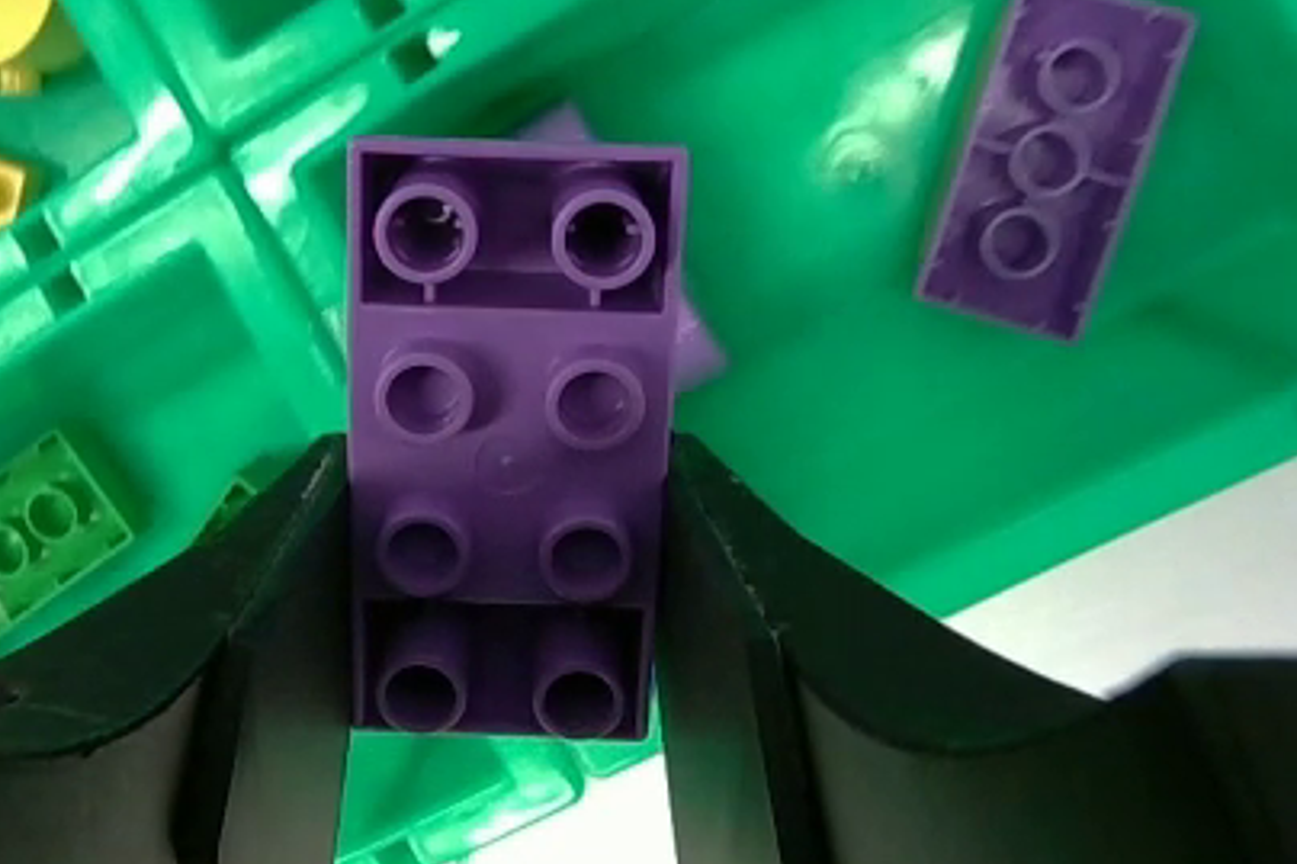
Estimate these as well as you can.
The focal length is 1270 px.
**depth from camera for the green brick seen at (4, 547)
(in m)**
0.291

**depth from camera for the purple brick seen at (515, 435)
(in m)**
0.124

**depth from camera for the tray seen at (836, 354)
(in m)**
0.258

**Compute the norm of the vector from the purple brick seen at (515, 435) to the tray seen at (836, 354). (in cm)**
15.0

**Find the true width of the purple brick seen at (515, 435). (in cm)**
3.1

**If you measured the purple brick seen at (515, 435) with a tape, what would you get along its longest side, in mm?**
61

